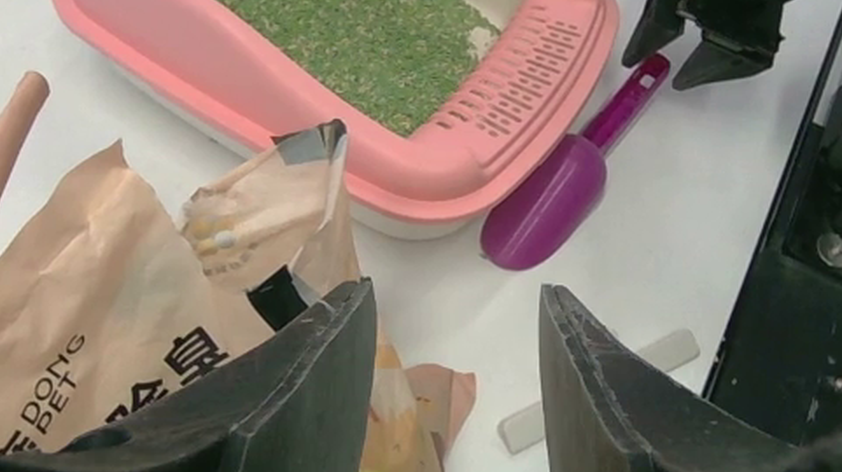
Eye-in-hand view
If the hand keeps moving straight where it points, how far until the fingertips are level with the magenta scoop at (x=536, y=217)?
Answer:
Close to 24.7 cm.
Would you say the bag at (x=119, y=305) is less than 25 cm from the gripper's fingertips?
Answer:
Yep
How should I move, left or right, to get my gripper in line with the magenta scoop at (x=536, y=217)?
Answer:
I'm going with right.
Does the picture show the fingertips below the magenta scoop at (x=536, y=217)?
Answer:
Yep.
